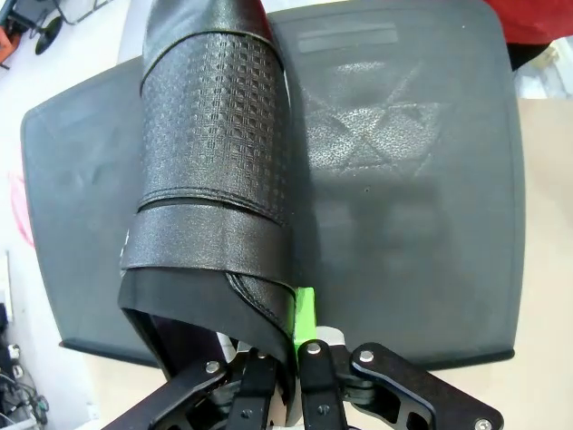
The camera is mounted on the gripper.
> Can you measure point 536,61 to point 206,86 (meters)? Round it.
~1.46 metres
> Estimate depth: point 422,175. (in meters) Round it.
~0.19 metres
> Could you estimate how far point 206,86 is from the camera (meters)? Round it.
~0.12 metres
> Does point 412,140 sit beyond the 0.4 metres mark from the camera? True or false?
False
